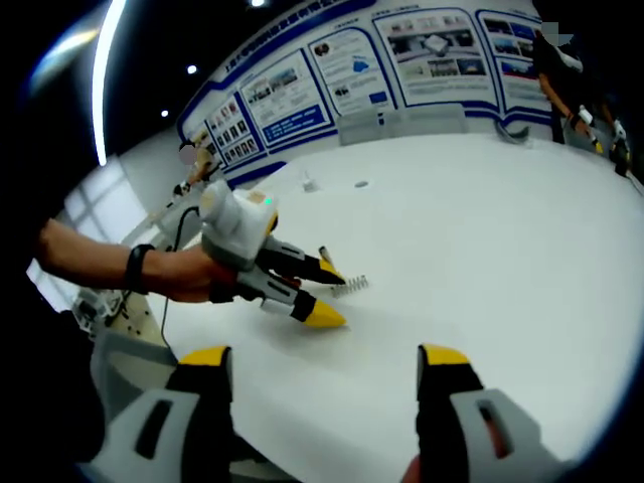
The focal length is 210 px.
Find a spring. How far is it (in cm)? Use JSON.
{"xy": [354, 284], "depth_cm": 29.4}
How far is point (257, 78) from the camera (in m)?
1.99
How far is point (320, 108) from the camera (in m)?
2.03
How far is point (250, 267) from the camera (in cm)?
20.1
